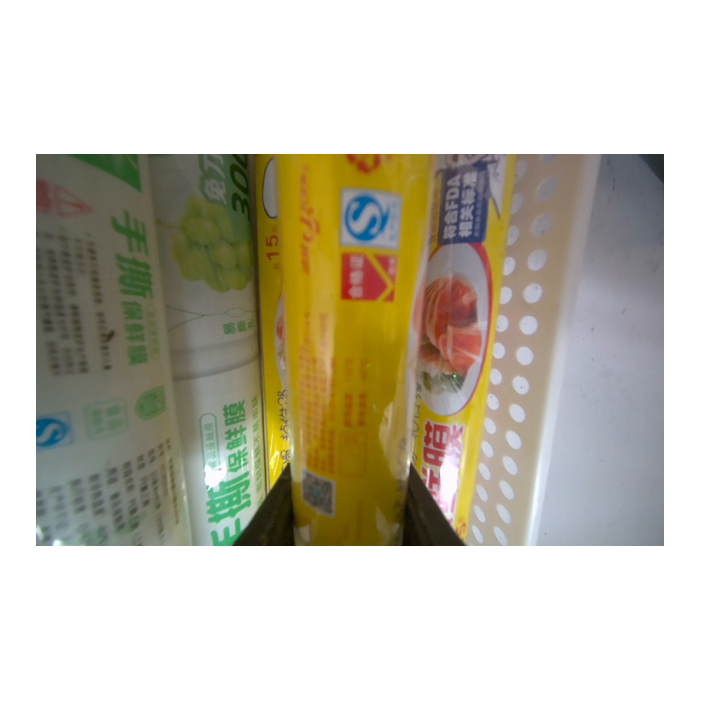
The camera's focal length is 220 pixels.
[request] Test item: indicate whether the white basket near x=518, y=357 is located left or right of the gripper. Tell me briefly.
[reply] Confirmed: right.
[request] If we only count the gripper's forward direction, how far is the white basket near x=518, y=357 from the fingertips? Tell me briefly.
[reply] 0.043 m in the pointing direction.
